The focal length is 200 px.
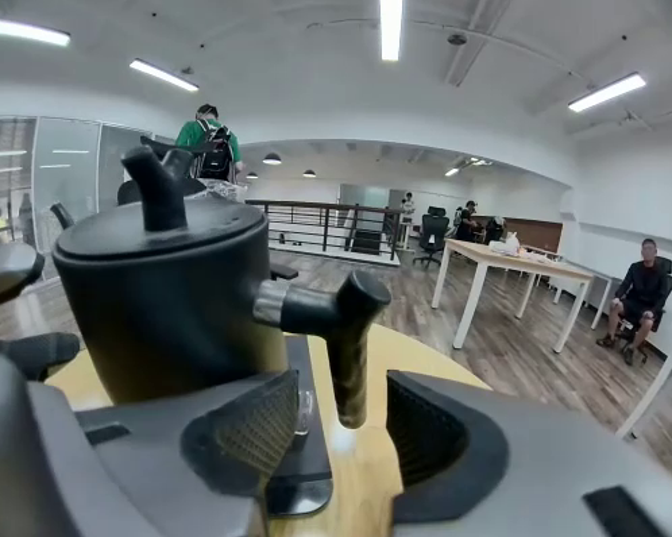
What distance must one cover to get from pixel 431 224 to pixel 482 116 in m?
2.369

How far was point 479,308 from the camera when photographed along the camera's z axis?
2.285 metres

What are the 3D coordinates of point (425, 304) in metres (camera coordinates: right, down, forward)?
(1.107, 0.438, 2.360)

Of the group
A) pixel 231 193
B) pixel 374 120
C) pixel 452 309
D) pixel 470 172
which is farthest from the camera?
pixel 470 172

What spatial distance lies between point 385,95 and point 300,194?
3324 millimetres

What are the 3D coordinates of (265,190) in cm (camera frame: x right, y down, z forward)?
(-207.6, -228.6, 558.8)

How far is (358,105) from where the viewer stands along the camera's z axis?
3199mm

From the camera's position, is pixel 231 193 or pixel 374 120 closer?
pixel 231 193

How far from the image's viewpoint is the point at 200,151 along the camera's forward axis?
84.9 cm

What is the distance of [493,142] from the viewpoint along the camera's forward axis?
9.492 feet

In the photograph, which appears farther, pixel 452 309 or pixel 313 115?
pixel 313 115

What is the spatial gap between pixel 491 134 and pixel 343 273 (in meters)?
3.849

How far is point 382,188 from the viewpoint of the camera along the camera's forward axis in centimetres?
526.7

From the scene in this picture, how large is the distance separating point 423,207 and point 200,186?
5.575m

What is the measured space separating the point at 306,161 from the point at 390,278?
4.037 meters

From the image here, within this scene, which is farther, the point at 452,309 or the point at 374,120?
the point at 374,120

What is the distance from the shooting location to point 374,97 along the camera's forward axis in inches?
121.74

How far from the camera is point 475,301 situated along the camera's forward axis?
4.540 feet

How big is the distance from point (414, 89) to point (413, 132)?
869 mm

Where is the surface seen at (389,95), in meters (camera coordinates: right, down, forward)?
(0.975, -3.197, 3.021)

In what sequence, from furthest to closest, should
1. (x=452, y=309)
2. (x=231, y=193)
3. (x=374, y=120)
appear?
(x=374, y=120), (x=452, y=309), (x=231, y=193)

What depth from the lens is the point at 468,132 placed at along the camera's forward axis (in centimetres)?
295.6

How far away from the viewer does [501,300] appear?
256.8cm
